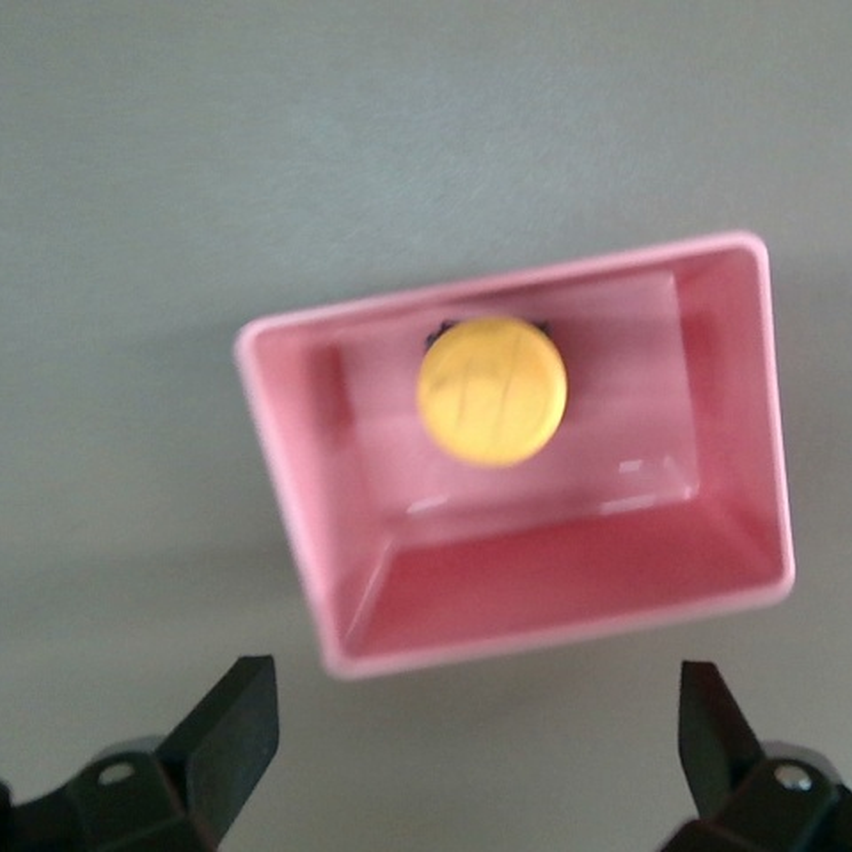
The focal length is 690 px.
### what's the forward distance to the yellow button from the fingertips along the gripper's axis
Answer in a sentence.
Depth-wise, along the approach, the yellow button lies in front of the fingers by 2.0 cm.

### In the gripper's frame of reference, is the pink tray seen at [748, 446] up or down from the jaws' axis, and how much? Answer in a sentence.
Viewed through the wrist-mounted camera, the pink tray is displaced vertically from the gripper's boresight by 4.7 cm up.

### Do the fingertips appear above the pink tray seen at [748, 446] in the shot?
No.

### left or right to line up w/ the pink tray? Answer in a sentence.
With the gripper as reference, the pink tray sits to the right.

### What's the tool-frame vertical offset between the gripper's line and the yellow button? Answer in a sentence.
Measured in the wrist cam image, the yellow button's vertical distance from the end effector's aim line is 6.7 cm up.

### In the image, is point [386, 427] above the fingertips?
Yes.

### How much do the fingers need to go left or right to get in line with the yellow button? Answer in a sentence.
For the fingers to line up with the yellow button, the hand should shift 0.2 cm right.

